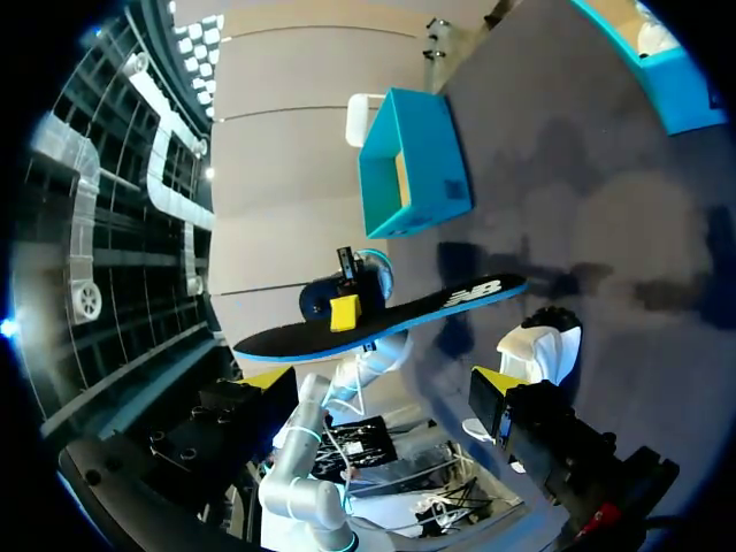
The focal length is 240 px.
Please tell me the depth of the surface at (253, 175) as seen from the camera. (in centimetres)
Roughly 153.2 centimetres
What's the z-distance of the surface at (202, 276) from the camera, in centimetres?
Roughly 492.4 centimetres
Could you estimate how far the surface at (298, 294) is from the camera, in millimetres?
Roughly 1660 millimetres
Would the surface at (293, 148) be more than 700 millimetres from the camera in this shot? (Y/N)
Y
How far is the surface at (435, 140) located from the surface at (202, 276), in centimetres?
Roughly 653.3 centimetres
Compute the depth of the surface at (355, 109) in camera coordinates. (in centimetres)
Roughly 142.7 centimetres
